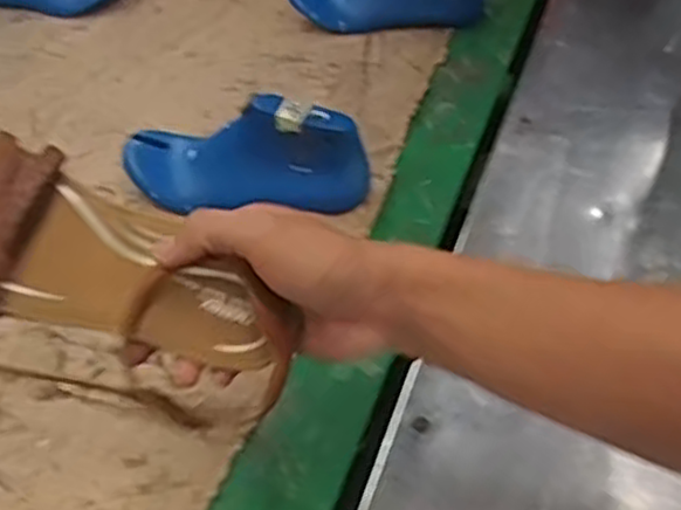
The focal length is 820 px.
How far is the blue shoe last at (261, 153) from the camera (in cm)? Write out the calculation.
Endpoints: (121, 153), (366, 153)
True size: about 21.1 cm
Size in pixels = 366 - 121 = 245 px
Distance = focal length * true size / size in pixels = 820 * 21.1 / 245 = 70.6 cm
